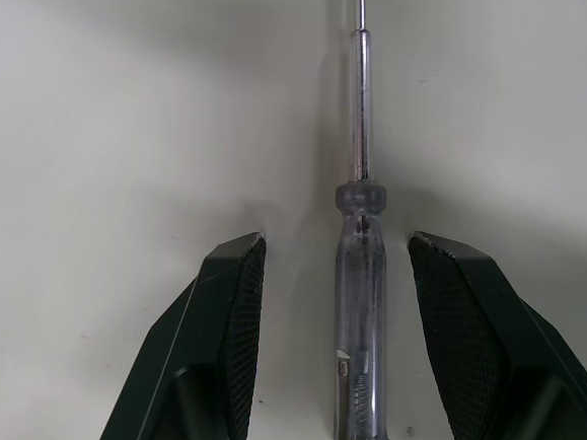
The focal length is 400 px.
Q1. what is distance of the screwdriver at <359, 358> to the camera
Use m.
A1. Approximately 0.093m

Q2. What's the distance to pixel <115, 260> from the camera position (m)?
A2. Approximately 0.098m

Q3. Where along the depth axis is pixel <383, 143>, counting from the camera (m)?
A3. Approximately 0.098m

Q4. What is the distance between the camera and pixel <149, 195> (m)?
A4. Approximately 0.099m

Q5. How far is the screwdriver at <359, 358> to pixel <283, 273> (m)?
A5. Approximately 0.027m

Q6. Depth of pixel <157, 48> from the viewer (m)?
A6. Approximately 0.100m

